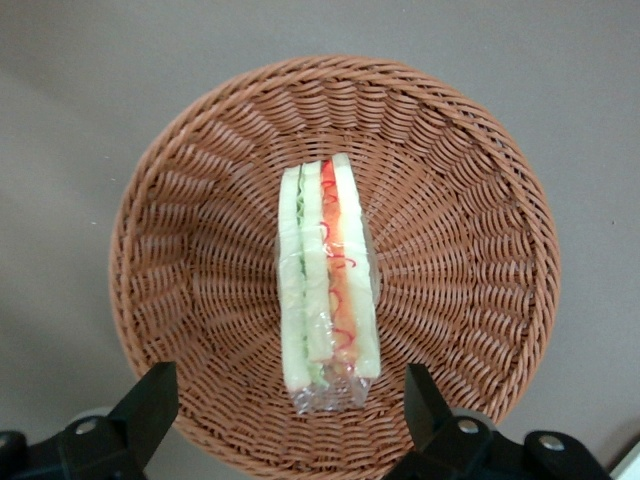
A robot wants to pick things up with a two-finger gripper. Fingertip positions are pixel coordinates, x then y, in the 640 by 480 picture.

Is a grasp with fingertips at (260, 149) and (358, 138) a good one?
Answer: No

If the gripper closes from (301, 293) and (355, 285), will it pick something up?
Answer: No

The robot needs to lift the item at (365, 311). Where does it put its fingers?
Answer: [[261, 277], [390, 257]]

